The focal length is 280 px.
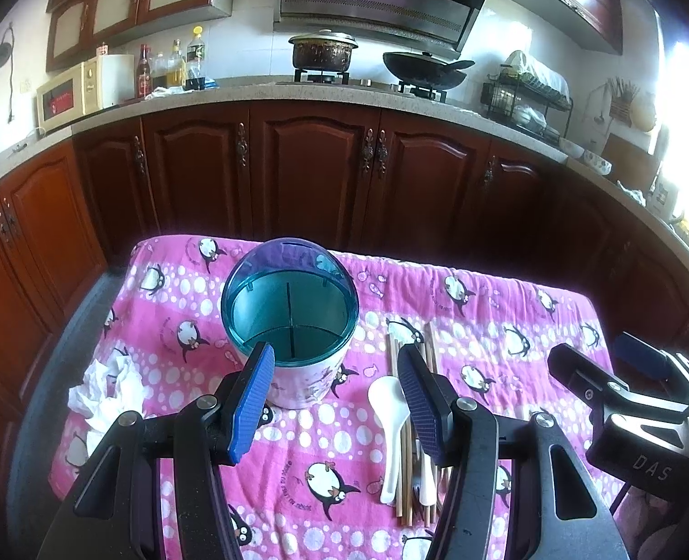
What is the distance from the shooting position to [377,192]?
919 millimetres

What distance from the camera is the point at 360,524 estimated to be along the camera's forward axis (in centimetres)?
18.7

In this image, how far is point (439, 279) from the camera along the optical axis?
405 millimetres

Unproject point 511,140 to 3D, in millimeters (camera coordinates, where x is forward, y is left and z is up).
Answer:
(768, -589, 488)

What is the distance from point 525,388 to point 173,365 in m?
0.475

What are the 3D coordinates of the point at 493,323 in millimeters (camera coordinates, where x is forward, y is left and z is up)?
(390, -232, -67)

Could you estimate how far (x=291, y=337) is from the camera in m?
0.247

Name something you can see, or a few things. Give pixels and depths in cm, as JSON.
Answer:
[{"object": "white utensil holder", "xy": [292, 331], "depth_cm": 24.7}, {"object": "crumpled white tissue", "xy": [107, 395], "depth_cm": 21.4}, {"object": "chopsticks", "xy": [407, 477], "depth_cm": 22.8}, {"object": "white spoon", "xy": [388, 409], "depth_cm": 28.3}]

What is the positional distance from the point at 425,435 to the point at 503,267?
1288 millimetres

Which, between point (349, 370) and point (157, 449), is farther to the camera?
point (349, 370)

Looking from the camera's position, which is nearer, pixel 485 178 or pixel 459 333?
pixel 459 333

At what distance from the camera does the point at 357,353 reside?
1.144ft

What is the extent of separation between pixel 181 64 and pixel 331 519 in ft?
4.563

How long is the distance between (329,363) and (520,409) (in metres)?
0.280

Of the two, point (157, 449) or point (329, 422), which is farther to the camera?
point (329, 422)

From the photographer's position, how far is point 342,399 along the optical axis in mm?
298

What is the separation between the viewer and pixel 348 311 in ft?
0.818

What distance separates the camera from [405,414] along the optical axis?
0.284 meters
